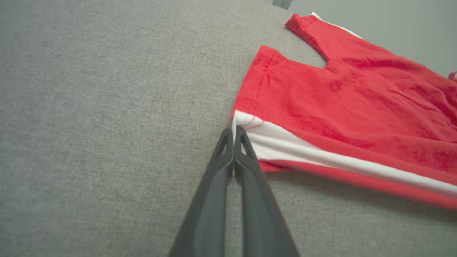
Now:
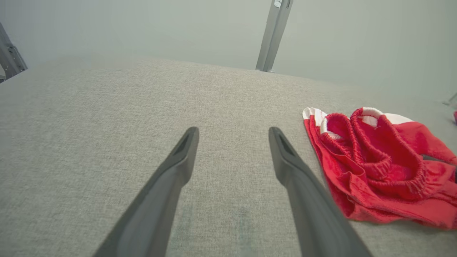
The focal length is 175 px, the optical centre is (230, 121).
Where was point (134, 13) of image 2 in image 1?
out of view
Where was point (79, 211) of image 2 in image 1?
[124, 59]
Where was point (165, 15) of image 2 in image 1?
out of view
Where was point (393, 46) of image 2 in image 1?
[406, 13]
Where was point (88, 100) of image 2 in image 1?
out of view
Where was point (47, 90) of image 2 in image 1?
out of view
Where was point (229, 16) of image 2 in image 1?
out of view
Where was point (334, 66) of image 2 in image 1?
[346, 26]
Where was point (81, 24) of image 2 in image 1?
out of view
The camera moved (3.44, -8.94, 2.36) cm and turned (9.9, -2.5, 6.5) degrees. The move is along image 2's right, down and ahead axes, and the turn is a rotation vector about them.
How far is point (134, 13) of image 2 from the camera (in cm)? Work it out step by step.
Same point in image 1: out of view, so can't triangulate
Estimated depth ≈ 57.3 cm
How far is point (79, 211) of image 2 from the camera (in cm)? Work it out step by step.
Same point in image 1: (124, 59)
Lens distortion: too large to triangulate
Estimated depth ≈ 13.3 cm
